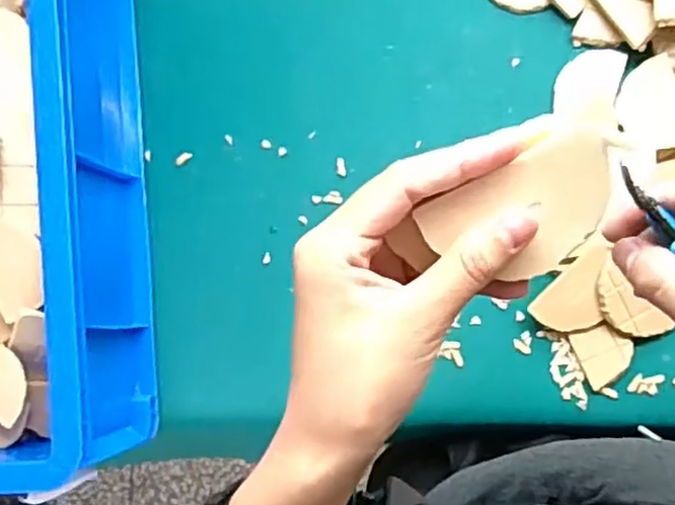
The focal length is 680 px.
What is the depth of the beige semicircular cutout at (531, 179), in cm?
24.7
